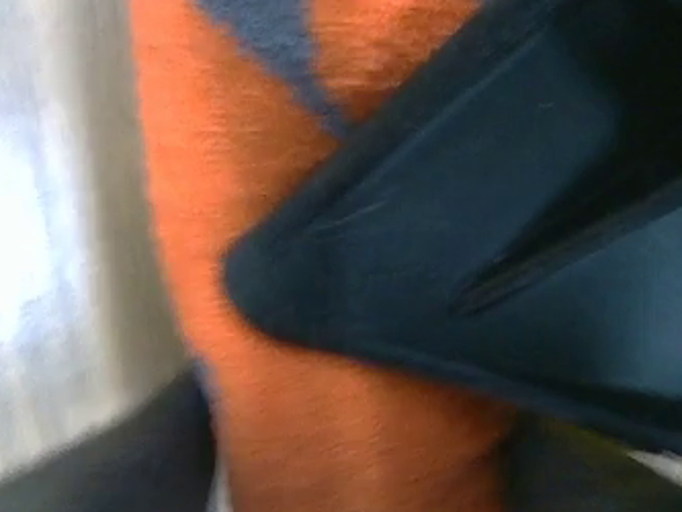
Point (574, 148) — depth? Answer in cm. Format: JSON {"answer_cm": 8.2}
Please tell me the depth of point (562, 17) as seen from the camera. Answer in cm. Format: JSON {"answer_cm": 7.6}
How far back from the lens is point (379, 21)? Answer in cm. Format: JSON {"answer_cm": 9.4}
Who is nearer to the camera, point (101, 273) or point (502, 343)? Format: JSON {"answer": "point (502, 343)"}
